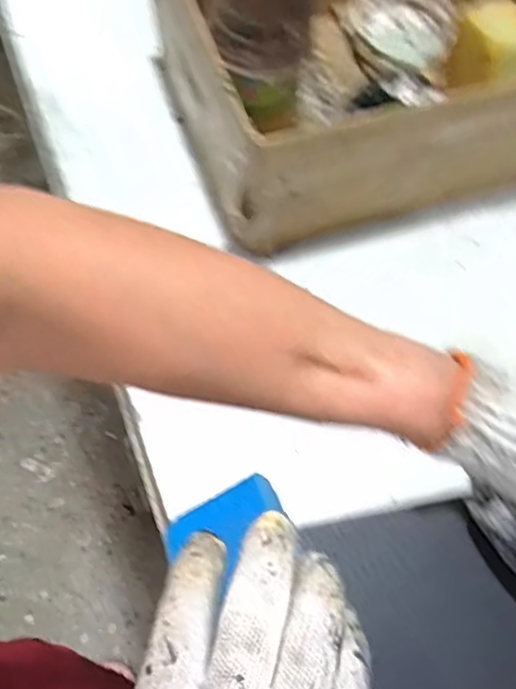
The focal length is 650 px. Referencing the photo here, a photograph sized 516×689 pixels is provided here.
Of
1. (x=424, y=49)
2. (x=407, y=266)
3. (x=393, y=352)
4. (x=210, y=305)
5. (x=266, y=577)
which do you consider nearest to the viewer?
(x=266, y=577)

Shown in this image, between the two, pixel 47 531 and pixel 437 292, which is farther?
pixel 47 531

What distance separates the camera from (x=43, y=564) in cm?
122.2

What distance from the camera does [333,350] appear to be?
266mm

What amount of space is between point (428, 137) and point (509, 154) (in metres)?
0.097

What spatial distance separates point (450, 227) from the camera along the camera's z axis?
2.038 ft

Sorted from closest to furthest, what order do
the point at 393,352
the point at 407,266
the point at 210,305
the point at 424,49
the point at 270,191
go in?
1. the point at 210,305
2. the point at 393,352
3. the point at 270,191
4. the point at 407,266
5. the point at 424,49

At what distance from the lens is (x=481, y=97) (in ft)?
1.759

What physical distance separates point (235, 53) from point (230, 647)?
476 millimetres

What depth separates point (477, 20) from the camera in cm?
61.1

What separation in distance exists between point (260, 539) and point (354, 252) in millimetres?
422

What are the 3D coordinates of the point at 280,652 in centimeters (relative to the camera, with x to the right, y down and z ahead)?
(0.7, 9.6, 19.2)

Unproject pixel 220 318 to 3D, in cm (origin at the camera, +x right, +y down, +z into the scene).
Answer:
(-1.4, -0.8, 24.6)

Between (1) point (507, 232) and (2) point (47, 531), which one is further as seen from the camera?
(2) point (47, 531)

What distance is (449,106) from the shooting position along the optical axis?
52.9 centimetres

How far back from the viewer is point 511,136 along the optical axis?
577 millimetres

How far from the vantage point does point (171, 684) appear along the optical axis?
195 mm

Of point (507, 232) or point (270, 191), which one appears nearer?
point (270, 191)

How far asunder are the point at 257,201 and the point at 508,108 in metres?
0.203

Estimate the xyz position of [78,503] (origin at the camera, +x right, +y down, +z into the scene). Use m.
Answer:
(-0.367, 0.325, 1.273)

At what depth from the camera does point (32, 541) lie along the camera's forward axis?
124.6 cm

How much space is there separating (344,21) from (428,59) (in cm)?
9.2

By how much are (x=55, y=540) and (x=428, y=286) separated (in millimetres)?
956
